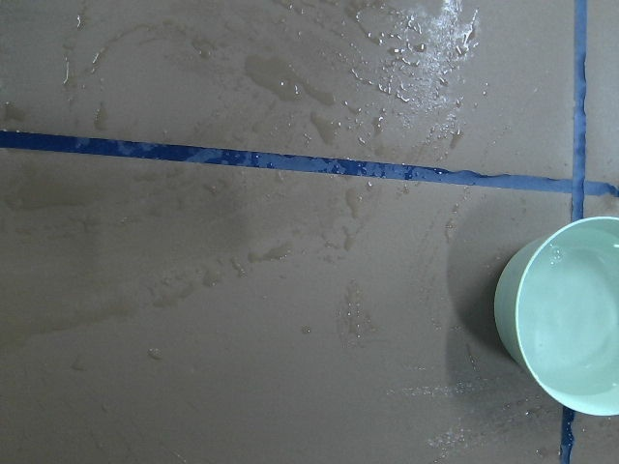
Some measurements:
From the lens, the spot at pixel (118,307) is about 27 cm away.
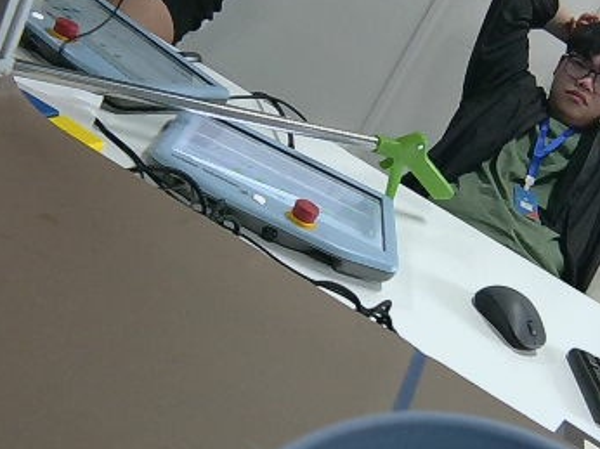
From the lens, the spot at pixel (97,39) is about 106 cm away.
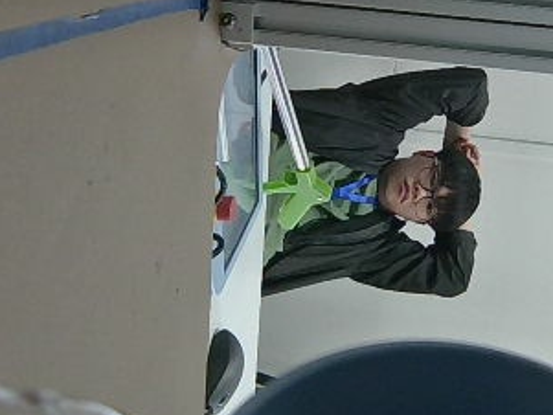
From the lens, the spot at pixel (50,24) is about 34 cm away.
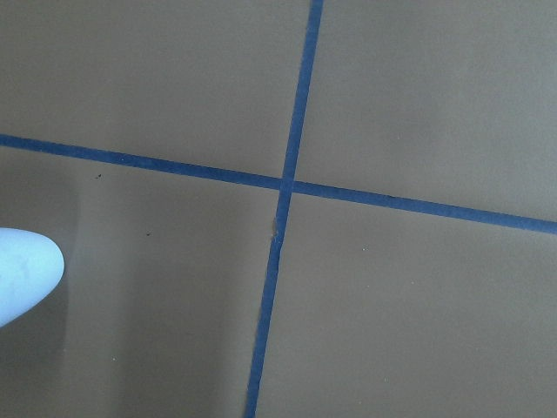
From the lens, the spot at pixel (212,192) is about 34 cm away.
